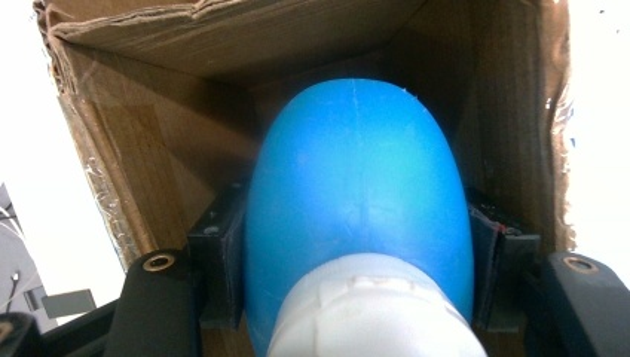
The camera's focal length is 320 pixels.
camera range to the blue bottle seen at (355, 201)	7 cm
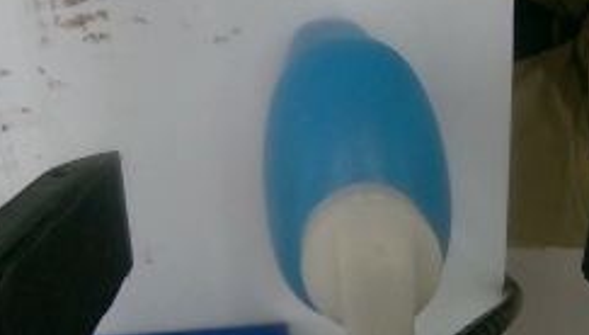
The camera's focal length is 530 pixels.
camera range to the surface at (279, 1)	29 cm
